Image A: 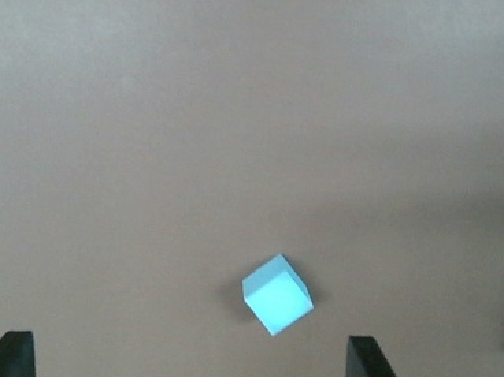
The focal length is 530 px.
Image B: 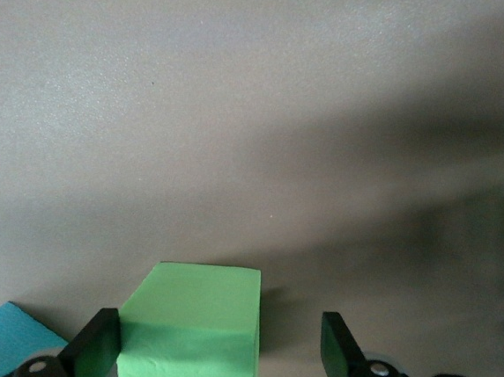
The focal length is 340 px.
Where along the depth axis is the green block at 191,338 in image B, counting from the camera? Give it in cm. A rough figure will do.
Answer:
13
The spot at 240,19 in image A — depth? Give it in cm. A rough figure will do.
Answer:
62
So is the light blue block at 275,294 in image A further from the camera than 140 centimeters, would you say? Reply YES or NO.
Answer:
NO
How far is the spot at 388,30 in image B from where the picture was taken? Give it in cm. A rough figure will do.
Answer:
17
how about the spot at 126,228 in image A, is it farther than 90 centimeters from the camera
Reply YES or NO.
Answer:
NO
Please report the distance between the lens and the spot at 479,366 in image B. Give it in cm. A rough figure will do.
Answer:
20
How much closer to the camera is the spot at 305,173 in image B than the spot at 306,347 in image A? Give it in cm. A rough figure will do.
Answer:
54
